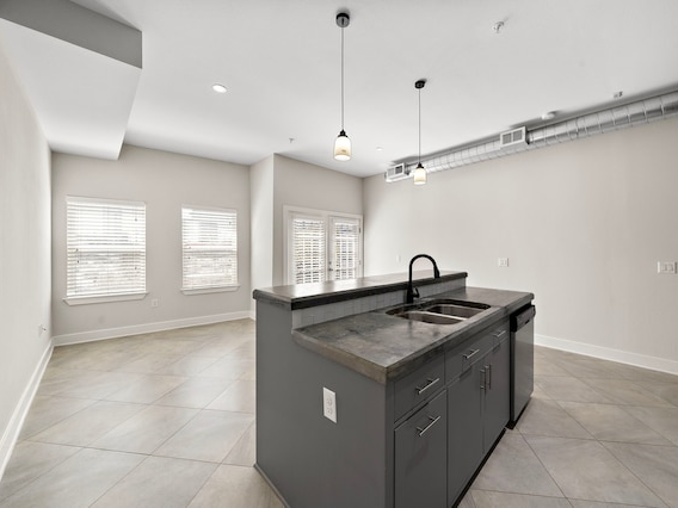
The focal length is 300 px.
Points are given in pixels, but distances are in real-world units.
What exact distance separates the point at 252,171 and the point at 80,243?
9.18ft

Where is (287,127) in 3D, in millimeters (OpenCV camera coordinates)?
(-659, -1661, 3910)

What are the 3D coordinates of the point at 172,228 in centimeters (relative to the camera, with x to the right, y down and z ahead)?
(-273, -43, 508)

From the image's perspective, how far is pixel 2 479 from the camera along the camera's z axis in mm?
1882

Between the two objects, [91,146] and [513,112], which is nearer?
[513,112]

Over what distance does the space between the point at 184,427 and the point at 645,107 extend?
5.05 meters

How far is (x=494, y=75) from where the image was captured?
2.62 metres

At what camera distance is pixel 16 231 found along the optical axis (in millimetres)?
2499

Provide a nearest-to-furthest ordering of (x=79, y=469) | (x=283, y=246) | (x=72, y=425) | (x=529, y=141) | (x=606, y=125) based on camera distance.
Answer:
(x=79, y=469) < (x=72, y=425) < (x=606, y=125) < (x=529, y=141) < (x=283, y=246)

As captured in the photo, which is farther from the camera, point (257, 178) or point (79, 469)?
point (257, 178)

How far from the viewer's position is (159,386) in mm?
3031

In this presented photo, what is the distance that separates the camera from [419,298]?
2.31 metres

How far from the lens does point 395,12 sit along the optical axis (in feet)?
6.45

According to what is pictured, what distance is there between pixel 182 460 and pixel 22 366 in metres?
1.80

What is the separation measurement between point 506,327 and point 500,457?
85 centimetres

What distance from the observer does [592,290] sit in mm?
3522

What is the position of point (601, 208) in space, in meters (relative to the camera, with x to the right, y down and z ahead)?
(3.21, -0.56, 3.42)

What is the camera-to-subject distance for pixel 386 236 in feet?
20.1

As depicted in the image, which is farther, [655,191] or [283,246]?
[283,246]

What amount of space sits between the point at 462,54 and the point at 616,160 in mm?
2524

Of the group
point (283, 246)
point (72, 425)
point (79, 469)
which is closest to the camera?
point (79, 469)

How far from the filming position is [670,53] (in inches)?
86.6

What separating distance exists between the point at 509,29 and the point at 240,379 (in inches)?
152
